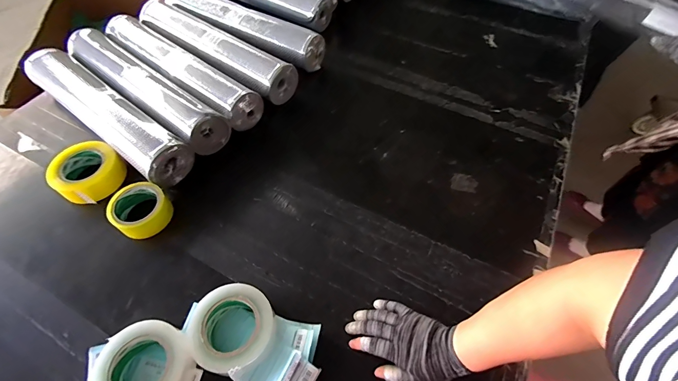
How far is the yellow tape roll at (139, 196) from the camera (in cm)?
62.8
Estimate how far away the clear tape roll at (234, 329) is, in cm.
50.8
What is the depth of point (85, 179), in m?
0.630
